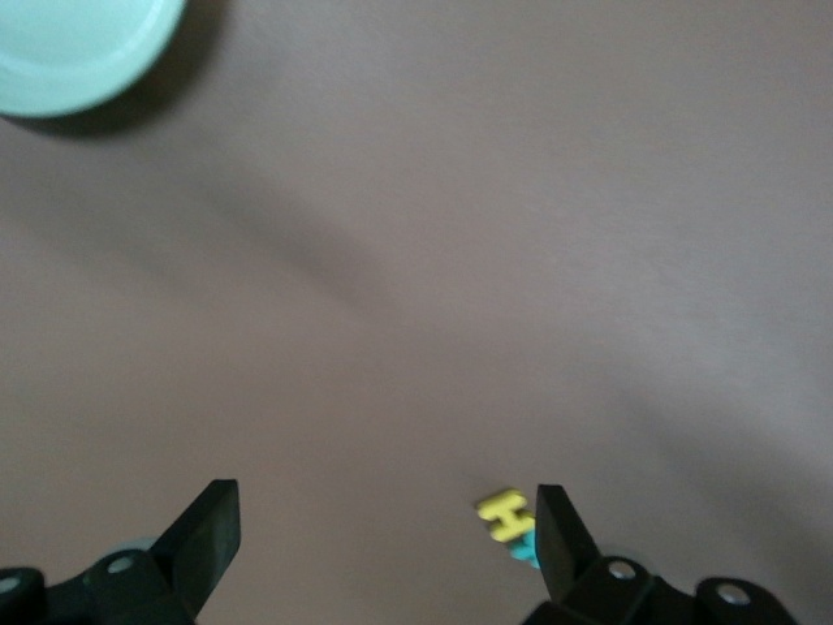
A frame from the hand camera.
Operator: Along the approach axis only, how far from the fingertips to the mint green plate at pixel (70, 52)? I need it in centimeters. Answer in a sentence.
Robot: The gripper's remaining advance to be level with the mint green plate is 13.7 centimetres.
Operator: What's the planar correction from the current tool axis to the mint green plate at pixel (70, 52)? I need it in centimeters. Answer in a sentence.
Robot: The alignment correction needed for the mint green plate at pixel (70, 52) in the end effector's frame is 18.8 centimetres to the left and 20.1 centimetres up.
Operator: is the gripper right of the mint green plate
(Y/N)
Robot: Y
